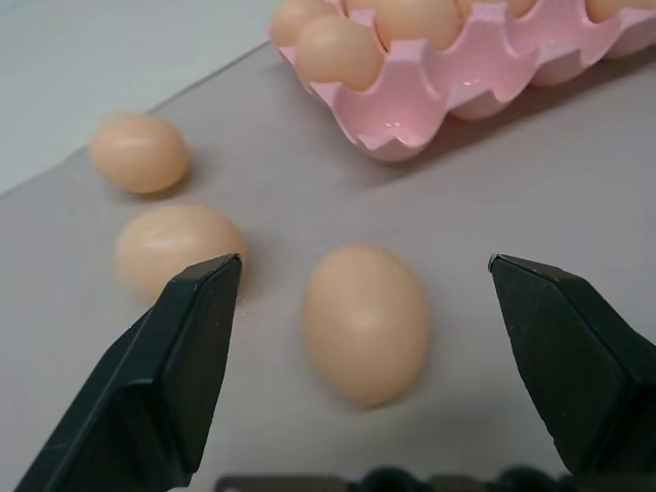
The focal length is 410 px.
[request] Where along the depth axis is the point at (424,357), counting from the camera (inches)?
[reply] about 4.8 in
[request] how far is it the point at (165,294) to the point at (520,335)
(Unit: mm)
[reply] about 75 mm
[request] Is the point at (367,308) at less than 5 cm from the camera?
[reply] no
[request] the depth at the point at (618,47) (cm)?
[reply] about 19.4 cm
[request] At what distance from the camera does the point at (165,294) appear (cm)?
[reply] about 7.6 cm
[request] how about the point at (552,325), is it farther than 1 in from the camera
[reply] yes
